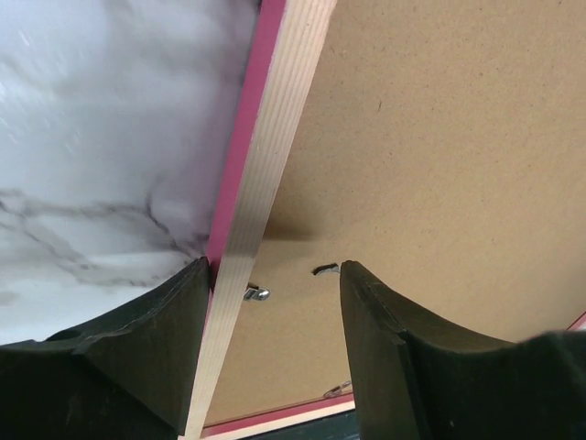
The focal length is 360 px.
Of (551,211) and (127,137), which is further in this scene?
(551,211)

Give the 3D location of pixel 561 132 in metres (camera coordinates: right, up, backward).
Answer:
(0.145, 0.050, -0.194)

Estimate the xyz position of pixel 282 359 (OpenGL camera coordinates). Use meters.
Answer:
(-0.009, -0.090, -0.237)

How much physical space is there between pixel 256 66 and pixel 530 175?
17.8cm

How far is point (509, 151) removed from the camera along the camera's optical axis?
188 mm

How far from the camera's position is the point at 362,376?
0.11 m

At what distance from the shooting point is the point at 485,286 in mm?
279

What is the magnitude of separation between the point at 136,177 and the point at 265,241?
0.204 ft

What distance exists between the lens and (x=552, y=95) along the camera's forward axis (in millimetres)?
174

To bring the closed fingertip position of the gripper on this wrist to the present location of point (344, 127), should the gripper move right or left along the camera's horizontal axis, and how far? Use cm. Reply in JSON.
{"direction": "right", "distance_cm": 2.6}

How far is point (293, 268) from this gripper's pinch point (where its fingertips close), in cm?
3.5

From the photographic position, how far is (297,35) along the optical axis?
10.7 centimetres

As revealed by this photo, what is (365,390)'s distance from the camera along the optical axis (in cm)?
10.1

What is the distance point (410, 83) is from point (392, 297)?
88 millimetres

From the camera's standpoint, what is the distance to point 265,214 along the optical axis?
0.14m

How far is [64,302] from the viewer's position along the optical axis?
0.15 metres

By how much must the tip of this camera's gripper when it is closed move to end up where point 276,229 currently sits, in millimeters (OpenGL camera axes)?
(-2, 16, -14)

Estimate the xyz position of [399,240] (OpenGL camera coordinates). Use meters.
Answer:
(0.059, -0.009, -0.202)

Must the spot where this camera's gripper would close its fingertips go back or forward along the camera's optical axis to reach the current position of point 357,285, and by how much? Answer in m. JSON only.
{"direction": "back", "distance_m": 0.037}

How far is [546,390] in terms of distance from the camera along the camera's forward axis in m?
0.04

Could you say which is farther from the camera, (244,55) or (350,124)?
(350,124)

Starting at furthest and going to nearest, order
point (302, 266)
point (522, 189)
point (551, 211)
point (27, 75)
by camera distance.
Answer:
point (551, 211) > point (522, 189) > point (302, 266) > point (27, 75)

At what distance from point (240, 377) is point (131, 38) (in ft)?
0.66

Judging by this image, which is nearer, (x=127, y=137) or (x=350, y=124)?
(x=127, y=137)

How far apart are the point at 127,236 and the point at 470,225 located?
0.622 ft

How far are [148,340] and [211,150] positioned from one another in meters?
0.08

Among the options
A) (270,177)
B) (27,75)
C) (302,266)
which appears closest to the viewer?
(27,75)
